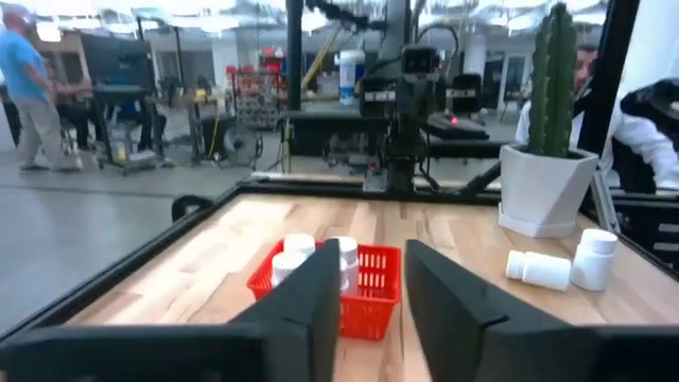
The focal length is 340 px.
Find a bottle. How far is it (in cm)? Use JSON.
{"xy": [541, 270], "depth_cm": 42.2}
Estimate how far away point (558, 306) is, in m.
0.394
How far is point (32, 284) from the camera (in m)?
1.789
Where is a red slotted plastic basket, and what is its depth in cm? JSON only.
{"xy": [366, 308], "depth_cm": 32.8}
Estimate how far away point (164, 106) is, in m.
3.586
